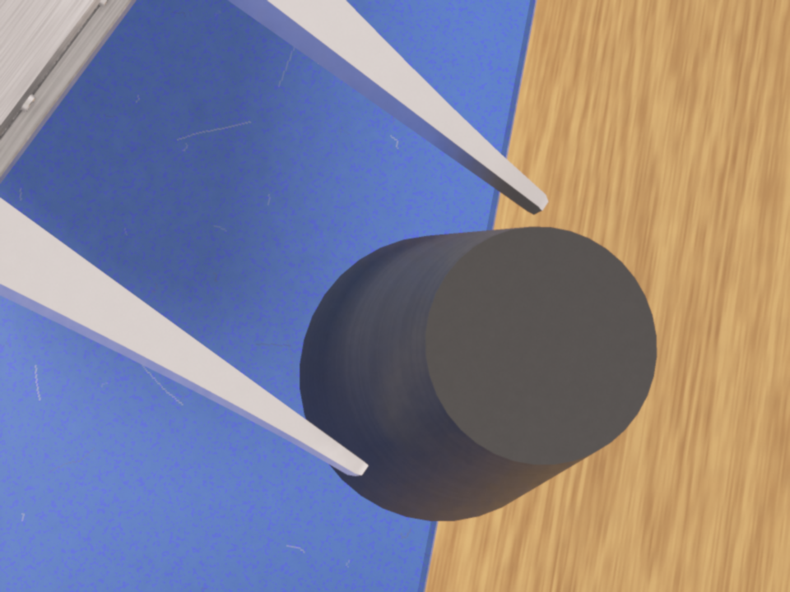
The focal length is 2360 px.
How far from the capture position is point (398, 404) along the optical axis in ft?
1.94

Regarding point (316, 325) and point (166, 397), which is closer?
point (316, 325)

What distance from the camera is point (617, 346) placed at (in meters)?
0.57

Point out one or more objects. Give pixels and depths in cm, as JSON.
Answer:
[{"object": "cup", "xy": [476, 365], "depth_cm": 56.6}]

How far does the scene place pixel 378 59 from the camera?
618 mm

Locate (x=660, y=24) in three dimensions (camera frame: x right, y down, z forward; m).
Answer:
(0.227, -0.233, 2.019)

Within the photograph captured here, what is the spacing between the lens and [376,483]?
0.65 m

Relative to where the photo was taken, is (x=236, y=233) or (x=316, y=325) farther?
(x=236, y=233)

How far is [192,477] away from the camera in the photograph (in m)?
0.84

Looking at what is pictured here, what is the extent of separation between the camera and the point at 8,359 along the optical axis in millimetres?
856

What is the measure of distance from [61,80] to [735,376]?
1.34m

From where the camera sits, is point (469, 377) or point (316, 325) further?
point (316, 325)

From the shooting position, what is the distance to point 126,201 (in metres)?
0.88

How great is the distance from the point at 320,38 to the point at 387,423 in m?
0.10

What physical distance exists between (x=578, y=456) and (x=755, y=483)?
130.8 centimetres

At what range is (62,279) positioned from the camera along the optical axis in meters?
0.59

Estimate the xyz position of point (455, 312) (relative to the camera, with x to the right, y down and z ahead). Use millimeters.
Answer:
(15, 4, 566)

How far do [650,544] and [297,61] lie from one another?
990 millimetres
